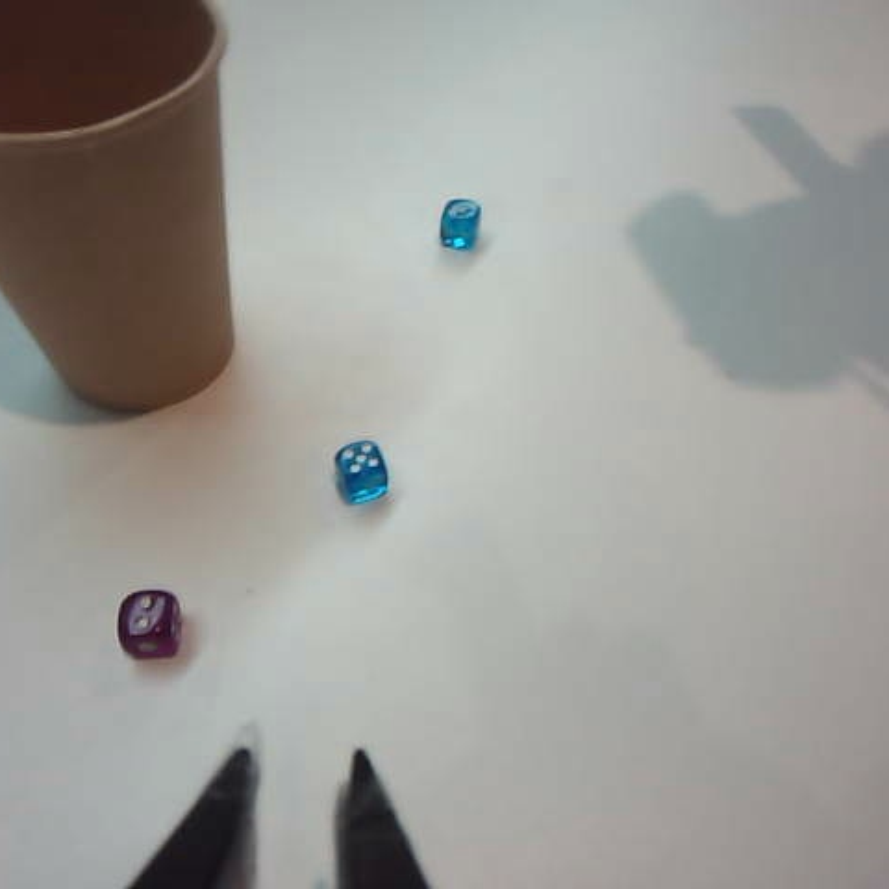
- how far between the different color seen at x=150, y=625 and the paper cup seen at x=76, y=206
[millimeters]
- 92 mm
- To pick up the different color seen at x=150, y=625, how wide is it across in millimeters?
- 14 mm
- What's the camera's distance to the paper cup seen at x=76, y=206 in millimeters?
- 175 mm
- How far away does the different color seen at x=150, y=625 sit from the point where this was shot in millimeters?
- 189 mm
